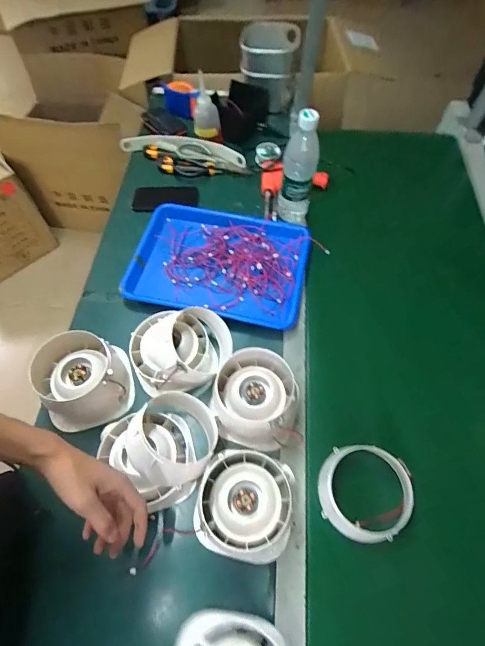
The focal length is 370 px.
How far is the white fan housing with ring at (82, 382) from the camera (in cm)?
58.7
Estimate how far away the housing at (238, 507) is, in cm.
50.5
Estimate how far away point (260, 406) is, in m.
0.529
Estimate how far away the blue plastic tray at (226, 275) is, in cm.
73.7
